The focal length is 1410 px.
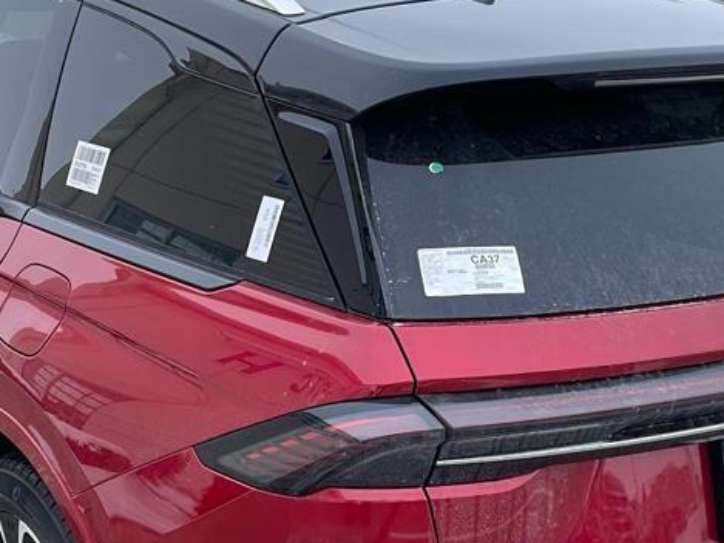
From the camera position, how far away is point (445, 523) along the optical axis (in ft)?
6.86

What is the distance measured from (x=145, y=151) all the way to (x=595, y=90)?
83cm

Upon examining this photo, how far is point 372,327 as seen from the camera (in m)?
2.14

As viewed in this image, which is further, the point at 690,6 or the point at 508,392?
the point at 690,6

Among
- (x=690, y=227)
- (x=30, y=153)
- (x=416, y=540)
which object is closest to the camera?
(x=416, y=540)

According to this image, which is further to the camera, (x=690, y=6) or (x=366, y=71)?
(x=690, y=6)

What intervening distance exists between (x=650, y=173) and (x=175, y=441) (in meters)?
0.94

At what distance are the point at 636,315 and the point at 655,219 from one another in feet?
0.72

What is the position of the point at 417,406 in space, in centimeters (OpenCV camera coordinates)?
(8, 20, 208)

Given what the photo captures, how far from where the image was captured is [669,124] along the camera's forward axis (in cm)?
257

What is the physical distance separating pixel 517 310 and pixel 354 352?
28 cm

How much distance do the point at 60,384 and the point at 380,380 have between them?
0.72 metres

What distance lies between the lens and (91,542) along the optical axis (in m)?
2.41

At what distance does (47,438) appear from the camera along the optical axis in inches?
99.9

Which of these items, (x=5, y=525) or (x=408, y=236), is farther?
(x=5, y=525)

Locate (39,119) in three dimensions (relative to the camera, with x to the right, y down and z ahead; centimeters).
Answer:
(-67, -32, 295)

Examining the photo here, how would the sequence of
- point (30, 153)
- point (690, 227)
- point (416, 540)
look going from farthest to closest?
1. point (30, 153)
2. point (690, 227)
3. point (416, 540)

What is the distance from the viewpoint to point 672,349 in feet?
7.40

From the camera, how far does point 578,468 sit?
217 centimetres

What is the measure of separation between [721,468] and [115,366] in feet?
3.40

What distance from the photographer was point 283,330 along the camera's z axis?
2.21m

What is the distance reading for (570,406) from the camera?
2.14m

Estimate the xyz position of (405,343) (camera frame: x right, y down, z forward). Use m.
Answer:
(0.06, 0.11, 2.13)
